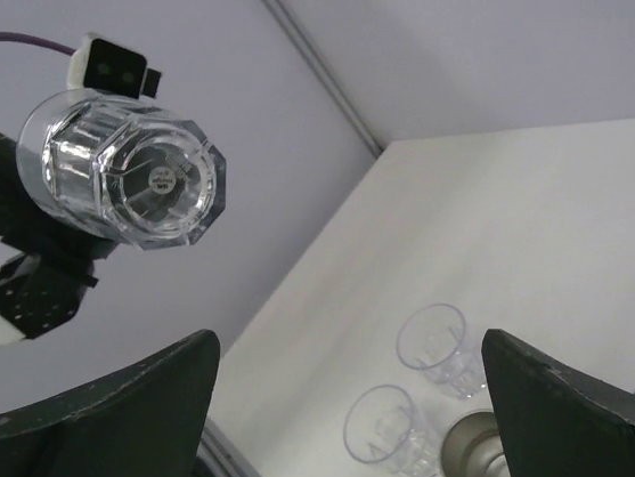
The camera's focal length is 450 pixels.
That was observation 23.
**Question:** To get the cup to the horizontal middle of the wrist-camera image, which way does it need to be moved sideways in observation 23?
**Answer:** Left

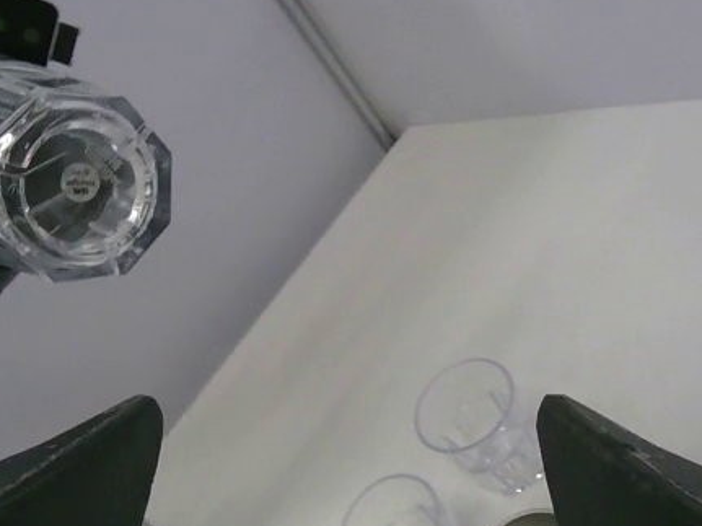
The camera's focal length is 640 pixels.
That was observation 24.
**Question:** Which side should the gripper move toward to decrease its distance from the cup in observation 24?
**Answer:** Right

